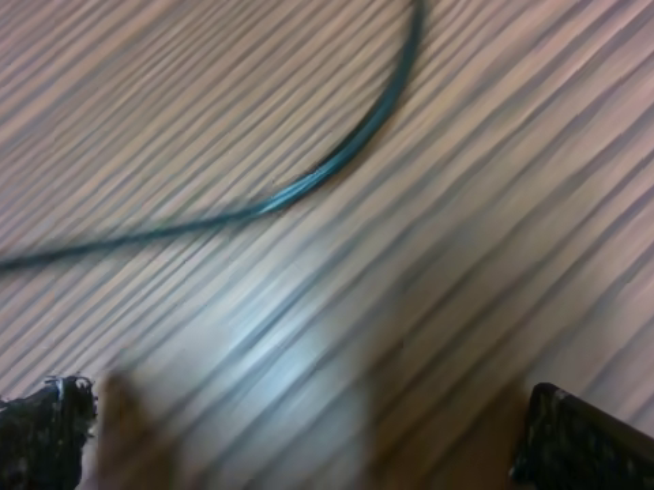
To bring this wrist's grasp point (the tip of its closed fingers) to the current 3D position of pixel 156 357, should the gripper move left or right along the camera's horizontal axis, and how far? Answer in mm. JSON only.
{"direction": "left", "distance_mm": 38}

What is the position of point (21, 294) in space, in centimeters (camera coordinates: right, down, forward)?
(-7.9, 1.3, 11.1)

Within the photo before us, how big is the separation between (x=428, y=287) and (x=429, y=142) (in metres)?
0.037

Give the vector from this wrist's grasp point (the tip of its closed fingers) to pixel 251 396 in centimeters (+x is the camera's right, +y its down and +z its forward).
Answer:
(-1.4, 0.1, 0.7)

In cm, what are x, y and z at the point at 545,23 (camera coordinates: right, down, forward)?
(5.7, -5.8, 11.6)

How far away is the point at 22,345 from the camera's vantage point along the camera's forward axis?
4.26 inches

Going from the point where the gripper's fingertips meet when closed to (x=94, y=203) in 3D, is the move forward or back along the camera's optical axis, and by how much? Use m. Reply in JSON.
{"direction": "forward", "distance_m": 0.020}

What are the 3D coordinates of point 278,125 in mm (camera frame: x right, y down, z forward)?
(-13, -31, 116)

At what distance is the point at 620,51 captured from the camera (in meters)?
0.114

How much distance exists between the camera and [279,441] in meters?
0.100

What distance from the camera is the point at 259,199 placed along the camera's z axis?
0.367 ft

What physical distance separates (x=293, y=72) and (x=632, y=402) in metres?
0.112

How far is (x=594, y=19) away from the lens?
0.380ft

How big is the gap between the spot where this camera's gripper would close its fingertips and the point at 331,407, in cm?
0.8

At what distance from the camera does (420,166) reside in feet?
0.364

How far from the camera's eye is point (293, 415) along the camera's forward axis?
3.96 inches

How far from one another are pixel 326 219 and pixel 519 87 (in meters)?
0.060

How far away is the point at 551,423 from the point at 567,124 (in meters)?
0.071

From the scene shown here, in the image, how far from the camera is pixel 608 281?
0.336 feet

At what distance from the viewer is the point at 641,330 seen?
0.100 meters

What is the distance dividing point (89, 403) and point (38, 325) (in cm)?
3.0

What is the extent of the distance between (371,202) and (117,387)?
0.250 feet
